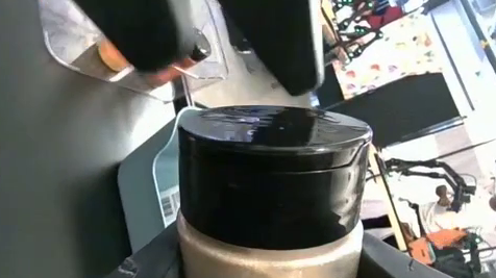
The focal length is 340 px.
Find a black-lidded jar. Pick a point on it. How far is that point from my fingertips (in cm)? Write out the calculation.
Where the fingertips would meet: at (265, 234), depth ≈ 10.9 cm
Black-lidded jar: at (272, 158), depth ≈ 6.5 cm
Forward = object depth − fingertip depth = 6.5 − 10.9 = -4.4 cm
Right of the fingertips ≈ -0.3 cm
Down from the fingertips ≈ -2.2 cm
Straight-line distance = √(forward² + right² + down²) = √((-4.4)² + (-0.3)² + (-2.2)²) = 4.9 cm
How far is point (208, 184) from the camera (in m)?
0.072
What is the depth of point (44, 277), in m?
0.306
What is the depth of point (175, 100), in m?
0.578
